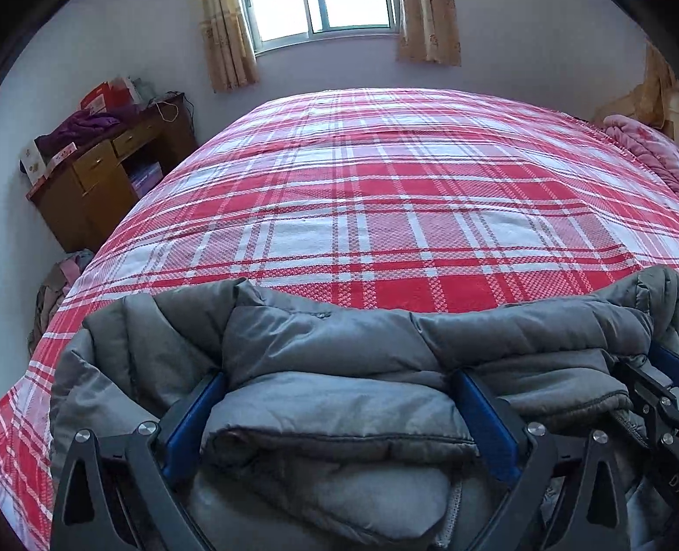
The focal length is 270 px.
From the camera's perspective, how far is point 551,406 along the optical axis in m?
0.07

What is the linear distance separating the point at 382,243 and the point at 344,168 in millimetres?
129

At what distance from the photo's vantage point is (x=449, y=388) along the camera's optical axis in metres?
0.09

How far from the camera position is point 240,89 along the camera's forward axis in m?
1.41

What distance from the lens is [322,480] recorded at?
0.06 m

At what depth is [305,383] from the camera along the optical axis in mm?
81

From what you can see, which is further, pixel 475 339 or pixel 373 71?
pixel 373 71

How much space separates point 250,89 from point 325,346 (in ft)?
6.40

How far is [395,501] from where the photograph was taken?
57 mm

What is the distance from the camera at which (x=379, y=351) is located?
0.297 ft

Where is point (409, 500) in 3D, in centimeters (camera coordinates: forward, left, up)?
(5.7, -2.1, -6.7)

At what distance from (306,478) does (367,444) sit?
0.02m

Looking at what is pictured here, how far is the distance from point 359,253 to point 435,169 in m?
0.15

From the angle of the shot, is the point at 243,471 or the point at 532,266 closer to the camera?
the point at 243,471

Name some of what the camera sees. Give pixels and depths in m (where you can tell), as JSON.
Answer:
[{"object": "purple garment", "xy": [83, 124]}, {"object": "grey jacket", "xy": [337, 343], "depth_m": 0.090}, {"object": "bed", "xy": [380, 203], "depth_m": 0.205}]

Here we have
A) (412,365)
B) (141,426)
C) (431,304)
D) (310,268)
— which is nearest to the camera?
(141,426)

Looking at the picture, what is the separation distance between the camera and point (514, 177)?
0.751 ft

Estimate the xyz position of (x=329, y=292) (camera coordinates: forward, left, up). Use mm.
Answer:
(148, 6, -9)
